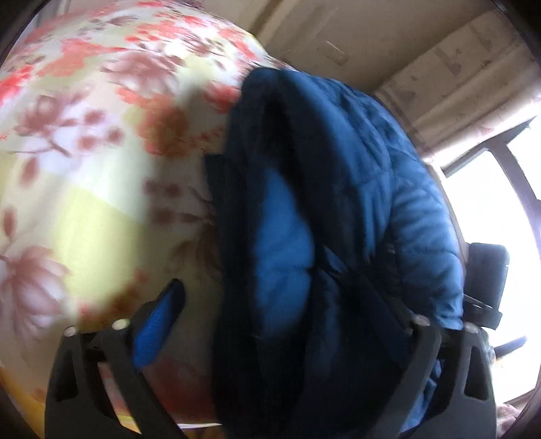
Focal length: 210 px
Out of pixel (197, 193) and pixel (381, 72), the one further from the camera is pixel (381, 72).
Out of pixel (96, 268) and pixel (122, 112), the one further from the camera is pixel (122, 112).
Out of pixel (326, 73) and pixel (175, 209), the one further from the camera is pixel (326, 73).
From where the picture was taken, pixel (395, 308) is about 7.3 centimeters away.
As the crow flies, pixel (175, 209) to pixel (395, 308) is 13.1 centimeters.
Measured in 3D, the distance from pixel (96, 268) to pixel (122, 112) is 10.7 centimeters.
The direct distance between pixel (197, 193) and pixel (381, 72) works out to 139.1 centimeters.
